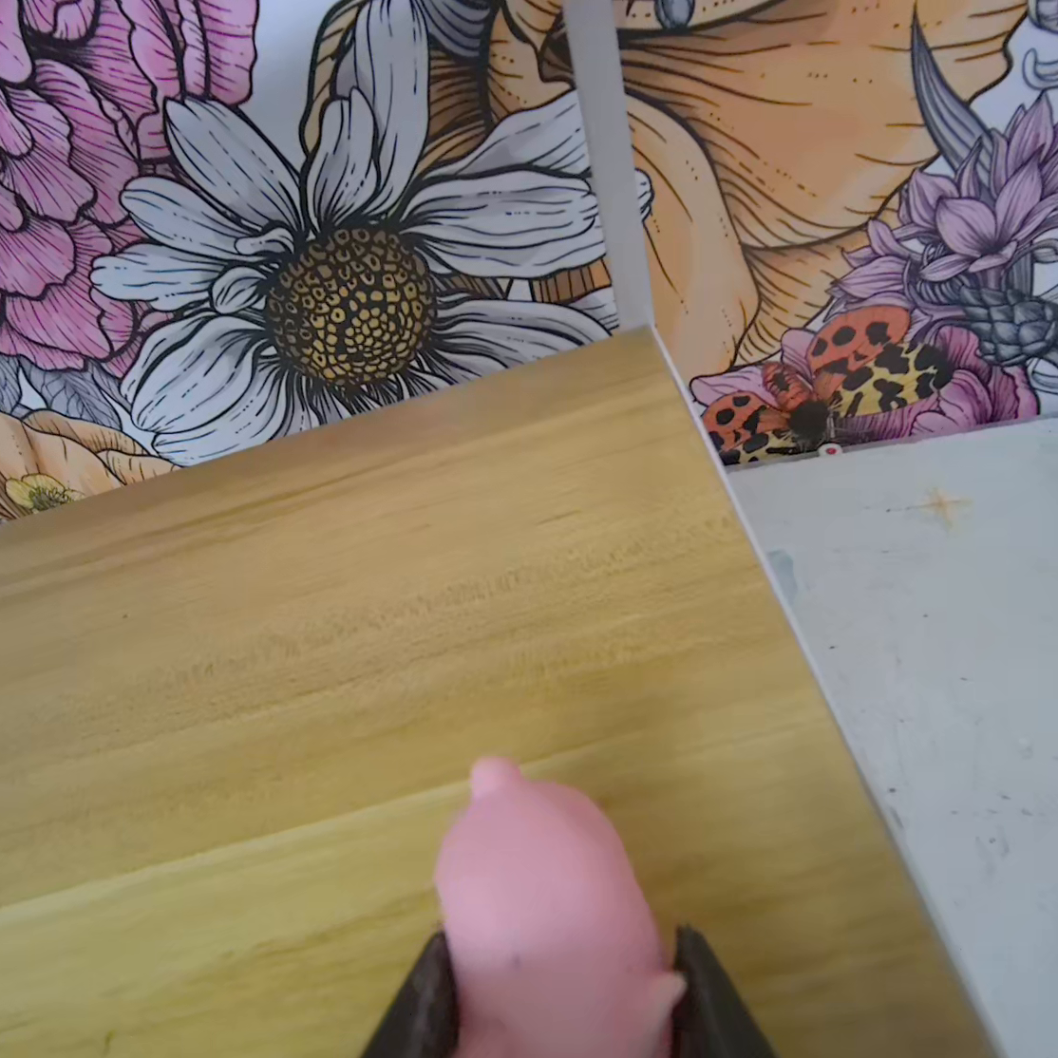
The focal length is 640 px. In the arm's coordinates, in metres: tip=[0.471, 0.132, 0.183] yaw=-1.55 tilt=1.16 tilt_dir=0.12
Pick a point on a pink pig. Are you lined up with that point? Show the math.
Pink pig: at (566, 987)
Where the gripper would land if lowered straight down: (557, 968)
Gap right in the picture ≈ 0.005 m
Gap up in the picture ≈ -0.006 m
Picture right, in the arm's axes = (cos(yaw), sin(yaw)) = (cos(-1.55), sin(-1.55)) = (0.021, -1.000)
Picture up, in the arm's axes = (-sin(yaw), cos(yaw)) = (1.000, 0.021)
Move = gap right × picture right + gap up × picture up = 0.005 × (0.021, -1.000) + (-0.006) × (1.000, 0.021) = (-0.006, -0.005) m
Target = tip + move = (0.471, 0.132) + (-0.006, -0.005) = (0.465, 0.127) m
Length of the move = √((-0.006)² + (-0.005)²) = 0.008 m
Lined up (within 0.02 m)? 0.008 < 0.02, so yes
